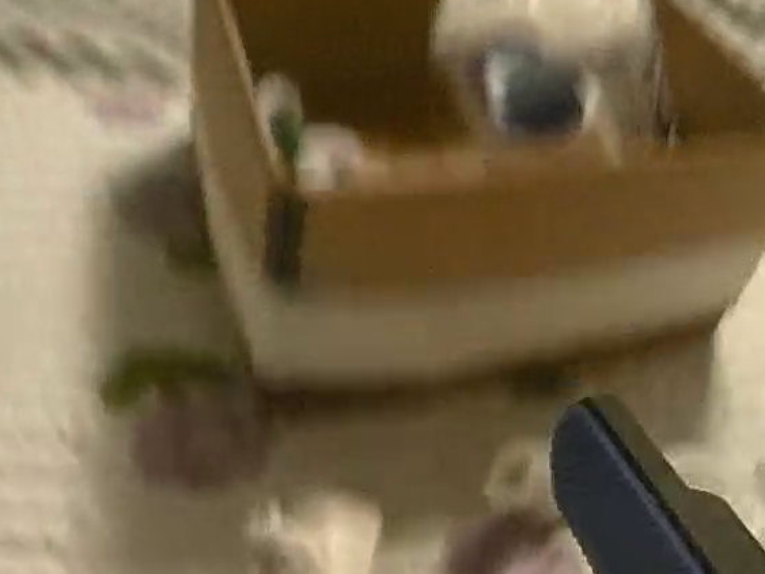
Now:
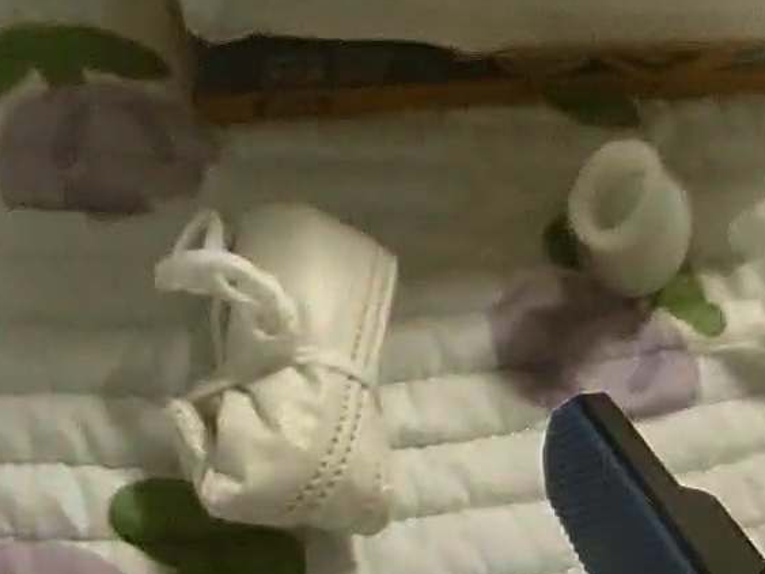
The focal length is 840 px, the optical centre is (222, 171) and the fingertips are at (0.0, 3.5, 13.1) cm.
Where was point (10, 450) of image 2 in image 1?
out of view
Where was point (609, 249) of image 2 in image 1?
[523, 501]
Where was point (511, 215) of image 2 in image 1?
[467, 475]
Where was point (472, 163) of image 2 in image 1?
[444, 440]
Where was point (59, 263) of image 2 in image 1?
[178, 515]
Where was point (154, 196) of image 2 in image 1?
[235, 475]
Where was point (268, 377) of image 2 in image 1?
out of view
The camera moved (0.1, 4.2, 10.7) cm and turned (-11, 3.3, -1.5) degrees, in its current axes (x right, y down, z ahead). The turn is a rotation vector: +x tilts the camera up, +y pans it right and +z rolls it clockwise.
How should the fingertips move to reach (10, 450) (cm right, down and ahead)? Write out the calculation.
Match in image 1: out of view, so can't triangulate
Depth by eye ≈ 14.1 cm
Right of the camera ≈ -3.8 cm
Down from the camera ≈ 5.0 cm
From the fingertips = (right, down, depth) − fingertips = (-3.8, 5.0, 14.1) − (0.0, 3.5, 13.1) = (-3.8, 1.5, 1.0) cm
Between the fingers? maybe
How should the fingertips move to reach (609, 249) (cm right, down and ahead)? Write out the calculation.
Match in image 1: (523, 501)
Lens distortion: large, but it has little effect on this depth
Without the rotation = (523, 501) rotated by (11, -3.3, 1.5) degrees = (449, 328)
Parallax in x = 449 − 609 = -160 px
Pixels from centre = 449 − 222 = 227 px
Depth = (focal length × move right − pixels from centre × move ahead) / parallax = (840 × 0.1 − 227 × 10.7) / (-160) = (84 − 2428.9) / (-160) = -2344.9 / (-160) = 14.7 cm
Right of the camera ≈ 7.3 cm
Down from the camera ≈ 1.5 cm
From the fingertips = (right, down, depth) − fingertips = (7.3, 1.5, 14.7) − (0.0, 3.5, 13.1) = (7.3, -2.0, 1.6) cm
Between the fingers? no
